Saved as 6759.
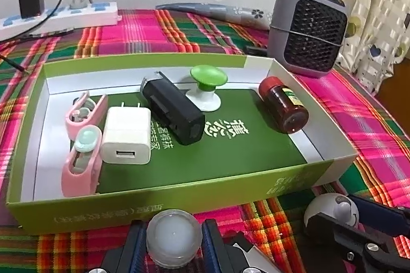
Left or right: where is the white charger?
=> Left
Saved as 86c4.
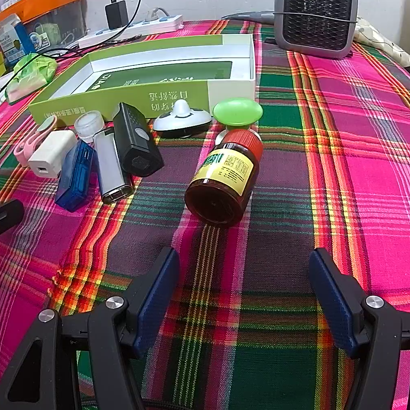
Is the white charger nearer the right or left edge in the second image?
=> Left
